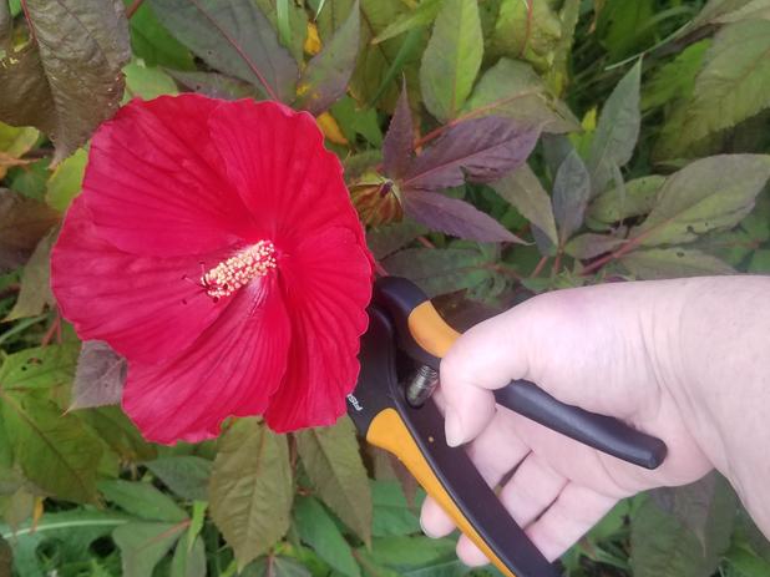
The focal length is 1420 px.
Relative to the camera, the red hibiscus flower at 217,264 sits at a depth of 62.8cm.
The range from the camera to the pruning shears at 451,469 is 64.5cm.
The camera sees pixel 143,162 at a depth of 58.8cm.
